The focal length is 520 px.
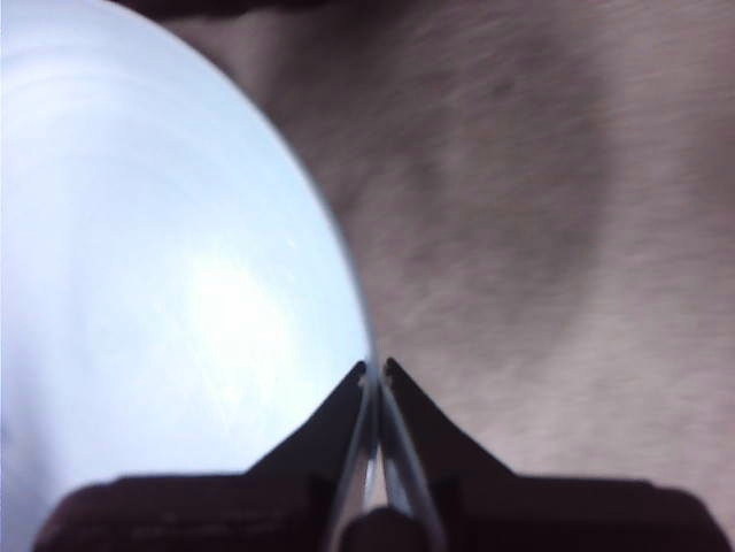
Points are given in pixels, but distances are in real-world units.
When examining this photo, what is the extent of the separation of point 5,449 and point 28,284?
0.068 metres

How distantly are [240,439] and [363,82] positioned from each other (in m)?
0.175

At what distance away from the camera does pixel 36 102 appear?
0.578 ft

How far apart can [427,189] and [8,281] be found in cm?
17.4

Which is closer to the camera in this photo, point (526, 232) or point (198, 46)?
point (526, 232)

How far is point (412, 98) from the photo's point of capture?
0.796 ft

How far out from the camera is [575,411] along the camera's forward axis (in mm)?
212

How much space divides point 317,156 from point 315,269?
0.122m

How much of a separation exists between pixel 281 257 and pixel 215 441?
0.221 ft

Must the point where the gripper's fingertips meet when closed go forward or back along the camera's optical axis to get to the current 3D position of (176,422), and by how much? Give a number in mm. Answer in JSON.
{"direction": "forward", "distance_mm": 49}

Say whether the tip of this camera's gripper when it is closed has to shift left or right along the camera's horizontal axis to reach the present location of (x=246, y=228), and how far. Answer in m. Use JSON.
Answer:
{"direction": "left", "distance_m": 0.043}

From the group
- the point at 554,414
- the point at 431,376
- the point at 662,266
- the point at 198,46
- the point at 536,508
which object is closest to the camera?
the point at 536,508

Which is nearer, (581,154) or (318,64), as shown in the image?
(581,154)

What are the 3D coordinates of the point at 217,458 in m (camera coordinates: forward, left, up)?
(0.177, 0.054, -0.063)

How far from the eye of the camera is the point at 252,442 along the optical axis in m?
0.172

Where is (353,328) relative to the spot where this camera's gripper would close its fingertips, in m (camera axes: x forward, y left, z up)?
(0.027, 0.007, 0.009)

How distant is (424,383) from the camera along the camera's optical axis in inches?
9.66

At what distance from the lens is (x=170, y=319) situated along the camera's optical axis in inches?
7.18

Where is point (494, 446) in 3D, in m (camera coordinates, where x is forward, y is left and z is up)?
(0.229, -0.052, -0.076)

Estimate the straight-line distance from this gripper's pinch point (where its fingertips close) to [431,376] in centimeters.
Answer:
11.5

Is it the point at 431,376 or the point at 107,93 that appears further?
the point at 431,376

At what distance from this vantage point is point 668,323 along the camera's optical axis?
194 millimetres

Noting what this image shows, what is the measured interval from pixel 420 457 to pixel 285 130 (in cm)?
23.1

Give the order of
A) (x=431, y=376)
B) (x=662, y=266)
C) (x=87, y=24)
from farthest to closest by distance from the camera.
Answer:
(x=431, y=376) → (x=662, y=266) → (x=87, y=24)

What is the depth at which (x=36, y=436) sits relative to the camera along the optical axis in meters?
0.200

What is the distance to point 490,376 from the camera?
0.229m

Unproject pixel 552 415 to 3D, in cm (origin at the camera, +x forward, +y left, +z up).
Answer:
(21.6, -7.3, -5.9)
